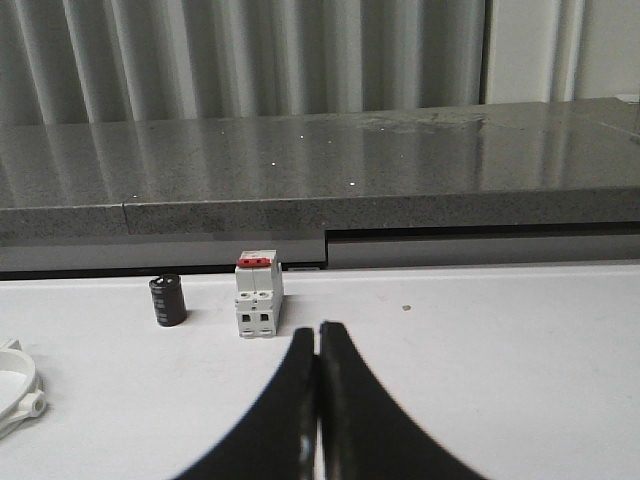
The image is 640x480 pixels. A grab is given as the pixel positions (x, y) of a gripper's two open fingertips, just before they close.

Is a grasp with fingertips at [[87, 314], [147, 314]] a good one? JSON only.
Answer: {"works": false, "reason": "finger_hits_object"}

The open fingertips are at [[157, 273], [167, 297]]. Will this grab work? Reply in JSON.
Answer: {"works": false, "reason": "finger_hits_object"}

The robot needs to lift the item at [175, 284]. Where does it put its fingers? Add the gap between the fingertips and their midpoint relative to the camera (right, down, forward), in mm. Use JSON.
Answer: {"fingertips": [[143, 312], [195, 300]], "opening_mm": 51, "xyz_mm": [-150, 80, 506]}

